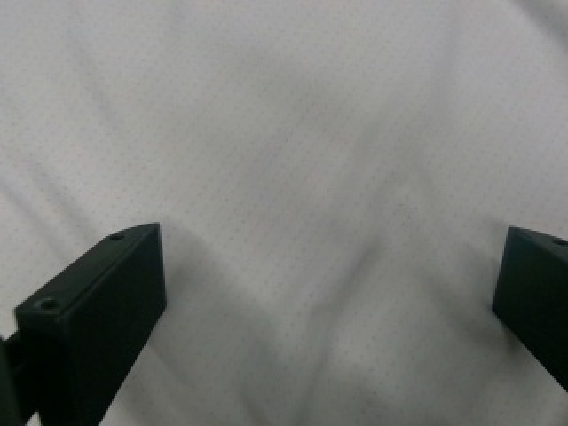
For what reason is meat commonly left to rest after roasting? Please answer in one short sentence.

Resting helps the meat retain its juices when it is carved.

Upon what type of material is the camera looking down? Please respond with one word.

Fabric

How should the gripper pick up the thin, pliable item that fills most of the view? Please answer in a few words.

Pinch a raised fold gently.

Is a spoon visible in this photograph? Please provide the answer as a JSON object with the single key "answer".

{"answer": "no"}

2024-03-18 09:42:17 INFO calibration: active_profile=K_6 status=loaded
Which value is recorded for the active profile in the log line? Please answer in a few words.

K_6

Please tell me the depth of the surface at (x=98, y=132) as seen from the camera. Use metres. No need to be exact. Answer in JSON.

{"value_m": 0.14}

